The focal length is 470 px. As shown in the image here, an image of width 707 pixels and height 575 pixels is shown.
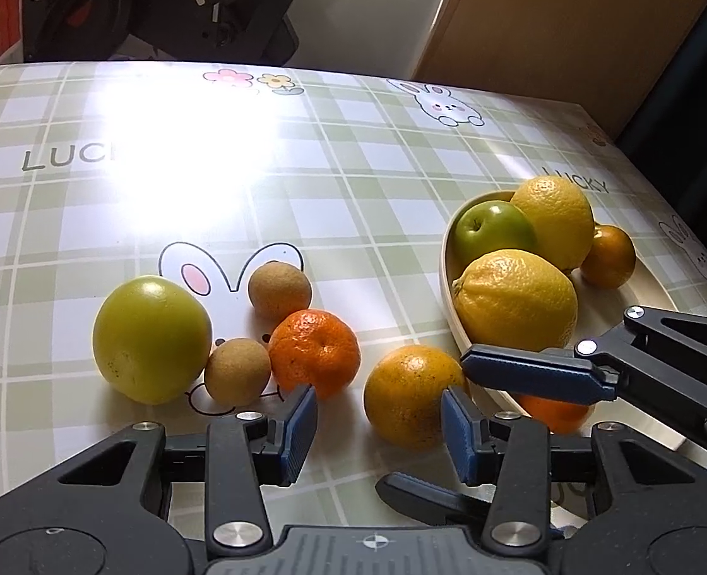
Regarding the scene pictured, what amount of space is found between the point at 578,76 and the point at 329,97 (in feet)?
1.340

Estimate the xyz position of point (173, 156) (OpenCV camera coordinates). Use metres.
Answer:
(-0.111, -0.080, 0.269)

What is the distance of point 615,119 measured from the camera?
0.594 metres

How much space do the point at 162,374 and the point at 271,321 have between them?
69 millimetres

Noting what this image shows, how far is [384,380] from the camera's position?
159 mm

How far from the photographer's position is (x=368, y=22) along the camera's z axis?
116.2cm

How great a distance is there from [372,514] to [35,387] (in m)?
0.149

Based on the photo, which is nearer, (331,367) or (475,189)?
(331,367)

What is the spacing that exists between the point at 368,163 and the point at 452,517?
0.247 metres

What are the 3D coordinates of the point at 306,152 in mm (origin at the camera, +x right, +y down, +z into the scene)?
(-32, -91, 309)

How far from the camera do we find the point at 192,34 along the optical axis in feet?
2.939

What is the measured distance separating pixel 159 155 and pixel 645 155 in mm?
640

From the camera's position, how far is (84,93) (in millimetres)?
284

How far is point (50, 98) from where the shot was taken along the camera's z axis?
27.1 centimetres

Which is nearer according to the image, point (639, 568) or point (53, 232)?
point (639, 568)

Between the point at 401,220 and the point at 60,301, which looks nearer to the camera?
the point at 60,301

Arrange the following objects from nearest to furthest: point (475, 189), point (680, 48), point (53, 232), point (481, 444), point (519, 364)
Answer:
point (481, 444) → point (519, 364) → point (53, 232) → point (475, 189) → point (680, 48)

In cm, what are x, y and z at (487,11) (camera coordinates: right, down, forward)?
(17.0, -35.7, 51.9)

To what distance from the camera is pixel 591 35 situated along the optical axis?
0.509m

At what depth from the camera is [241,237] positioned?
0.245 meters

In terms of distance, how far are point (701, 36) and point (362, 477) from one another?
68.3cm

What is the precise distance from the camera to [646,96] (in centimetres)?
55.3

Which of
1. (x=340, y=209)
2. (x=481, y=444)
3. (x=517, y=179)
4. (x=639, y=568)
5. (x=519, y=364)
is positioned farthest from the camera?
(x=517, y=179)
